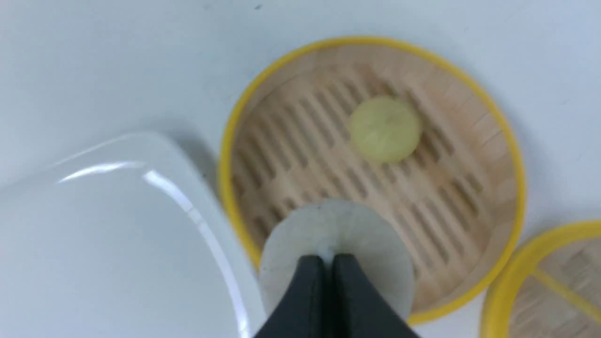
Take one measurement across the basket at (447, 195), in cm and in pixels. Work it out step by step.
Physical span ≈ 22.1 cm
Opposite edges: (230, 117), (521, 224)
Span in pixels = √((521 - 230)² + (224 - 117)²) = 310 px
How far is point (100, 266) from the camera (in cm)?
33.0
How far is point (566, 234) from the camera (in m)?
0.341
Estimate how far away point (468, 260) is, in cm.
32.2
